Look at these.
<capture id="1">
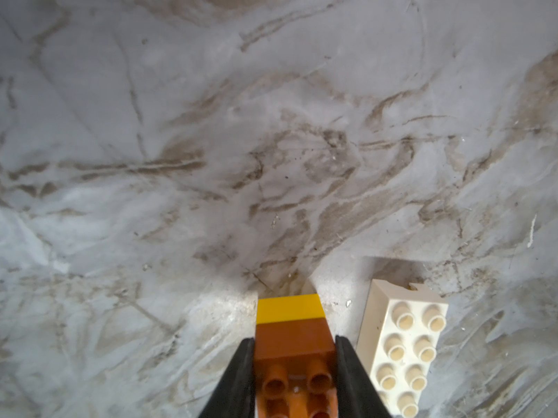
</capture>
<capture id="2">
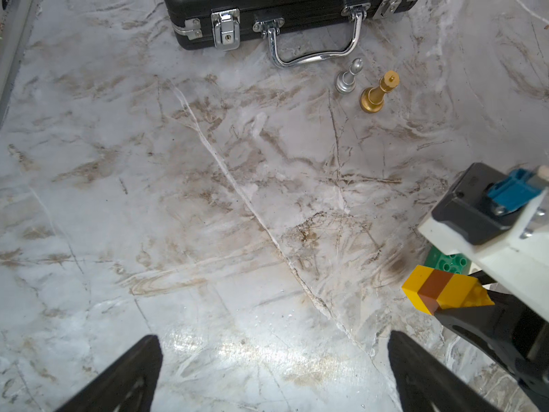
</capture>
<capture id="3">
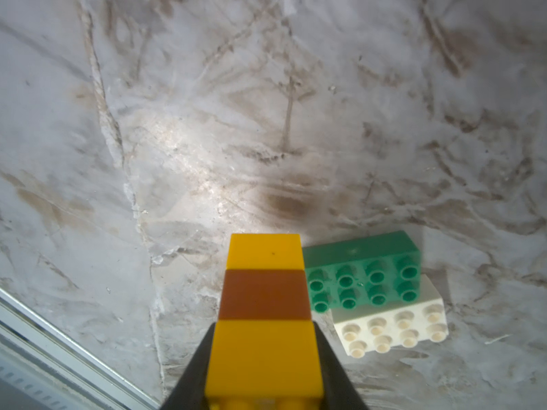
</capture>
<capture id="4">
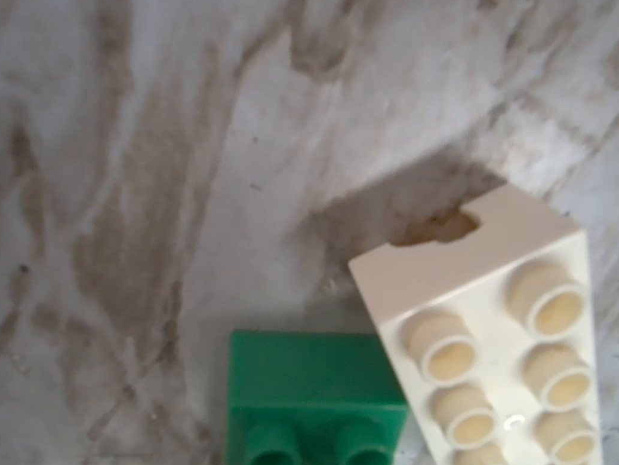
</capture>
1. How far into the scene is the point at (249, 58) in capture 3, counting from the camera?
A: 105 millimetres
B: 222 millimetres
A
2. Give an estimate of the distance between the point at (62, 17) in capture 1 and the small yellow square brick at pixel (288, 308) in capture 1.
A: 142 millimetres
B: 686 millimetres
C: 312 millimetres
A
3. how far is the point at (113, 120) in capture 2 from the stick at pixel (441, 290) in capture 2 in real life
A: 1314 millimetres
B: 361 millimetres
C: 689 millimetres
B
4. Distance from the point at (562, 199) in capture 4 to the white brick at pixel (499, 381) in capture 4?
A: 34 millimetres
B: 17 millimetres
A
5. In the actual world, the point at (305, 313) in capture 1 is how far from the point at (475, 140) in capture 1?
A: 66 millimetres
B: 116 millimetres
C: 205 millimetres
B
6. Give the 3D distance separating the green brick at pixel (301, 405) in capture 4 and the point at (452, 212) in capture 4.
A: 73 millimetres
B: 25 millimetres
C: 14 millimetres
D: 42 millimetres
D
